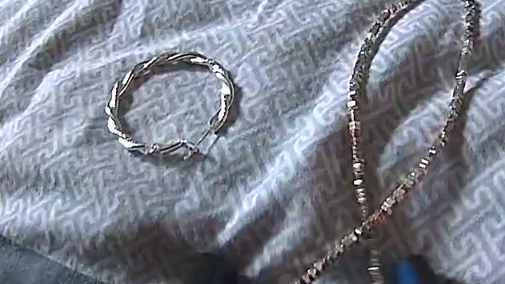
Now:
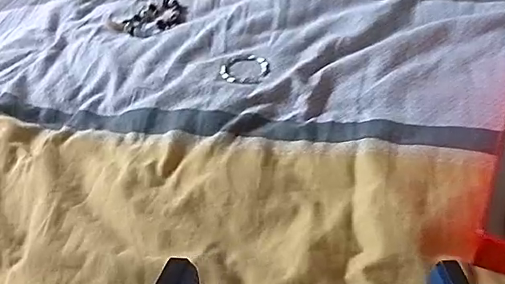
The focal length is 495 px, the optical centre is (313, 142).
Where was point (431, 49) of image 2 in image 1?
out of view
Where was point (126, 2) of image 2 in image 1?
out of view
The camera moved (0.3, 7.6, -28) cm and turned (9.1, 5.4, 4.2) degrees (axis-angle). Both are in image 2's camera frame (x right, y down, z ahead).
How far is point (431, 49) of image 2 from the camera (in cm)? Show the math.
Same point in image 1: out of view, so can't triangulate
Depth by eye ≈ 41.5 cm
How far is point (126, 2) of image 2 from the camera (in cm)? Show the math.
Same point in image 1: out of view, so can't triangulate
Depth by eye ≈ 52.9 cm
